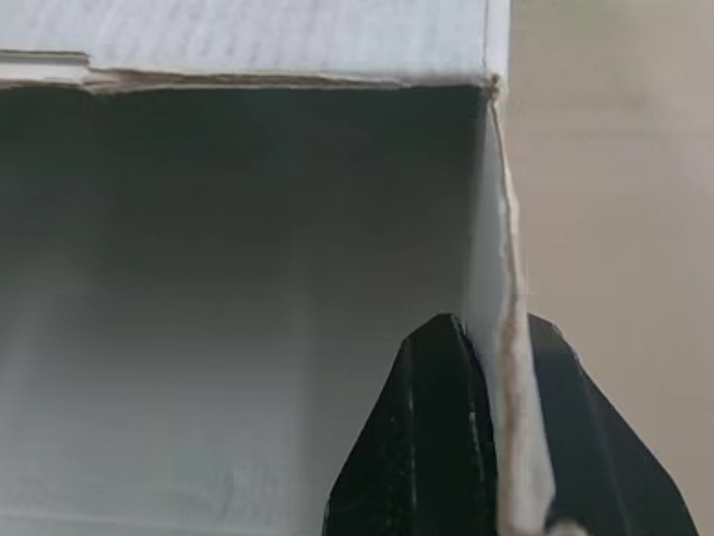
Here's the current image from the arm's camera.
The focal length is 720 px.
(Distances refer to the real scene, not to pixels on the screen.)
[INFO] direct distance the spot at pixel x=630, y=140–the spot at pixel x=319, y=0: 19.8 cm
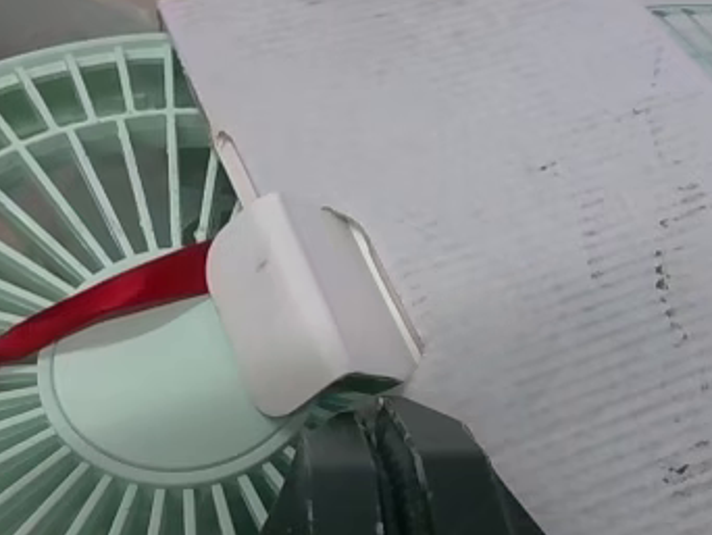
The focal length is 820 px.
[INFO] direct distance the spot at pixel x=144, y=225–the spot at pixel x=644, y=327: 7.5 cm
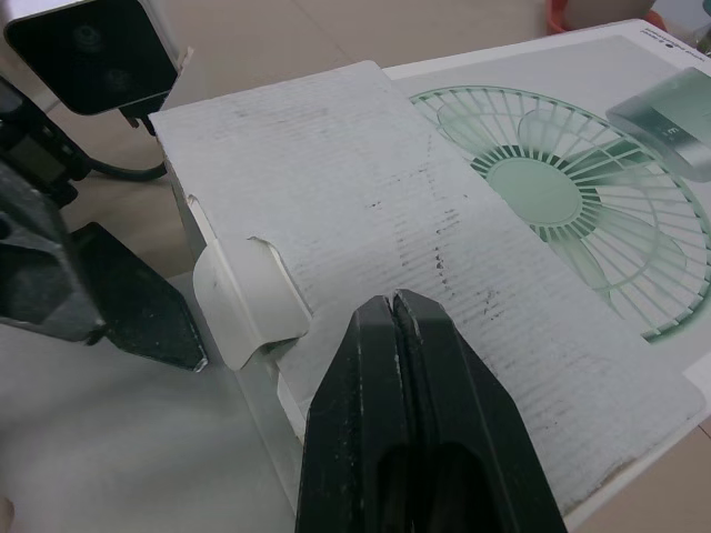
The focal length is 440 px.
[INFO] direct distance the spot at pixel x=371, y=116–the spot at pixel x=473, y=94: 4.6 cm
